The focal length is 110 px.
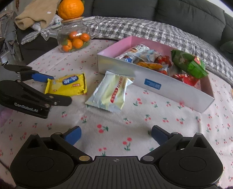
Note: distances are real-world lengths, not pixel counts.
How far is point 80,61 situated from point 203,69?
1.032 ft

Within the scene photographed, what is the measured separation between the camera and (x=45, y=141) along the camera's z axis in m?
0.07

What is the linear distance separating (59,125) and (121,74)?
14.8cm

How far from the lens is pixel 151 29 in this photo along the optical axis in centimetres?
33.9

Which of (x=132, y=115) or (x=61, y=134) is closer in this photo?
(x=61, y=134)

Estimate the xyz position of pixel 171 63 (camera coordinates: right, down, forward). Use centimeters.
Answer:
(13.9, -9.4, 23.8)

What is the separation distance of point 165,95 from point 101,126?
13.0 centimetres

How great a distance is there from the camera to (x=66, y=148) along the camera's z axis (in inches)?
2.55

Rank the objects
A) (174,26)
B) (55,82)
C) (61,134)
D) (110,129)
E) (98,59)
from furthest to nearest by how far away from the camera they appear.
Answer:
(174,26) > (98,59) > (55,82) > (110,129) > (61,134)

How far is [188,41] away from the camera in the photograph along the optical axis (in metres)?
0.30

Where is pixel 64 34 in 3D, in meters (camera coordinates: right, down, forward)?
(-0.191, -0.240, 0.305)

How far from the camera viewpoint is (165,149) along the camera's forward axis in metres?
0.06

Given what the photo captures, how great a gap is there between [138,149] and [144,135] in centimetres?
2.4

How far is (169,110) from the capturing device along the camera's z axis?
0.574 feet

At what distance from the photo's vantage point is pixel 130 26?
1.143 ft

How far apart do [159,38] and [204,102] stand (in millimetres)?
276

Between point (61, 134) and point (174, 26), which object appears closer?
point (61, 134)

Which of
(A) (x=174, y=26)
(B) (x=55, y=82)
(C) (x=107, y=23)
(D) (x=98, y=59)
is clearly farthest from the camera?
(A) (x=174, y=26)

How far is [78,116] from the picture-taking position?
0.543 feet

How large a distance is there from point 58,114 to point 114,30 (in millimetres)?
360

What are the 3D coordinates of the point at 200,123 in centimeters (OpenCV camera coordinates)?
(15.4, 4.3, 15.4)

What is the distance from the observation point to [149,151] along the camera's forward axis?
0.13m

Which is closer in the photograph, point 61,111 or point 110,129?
point 110,129
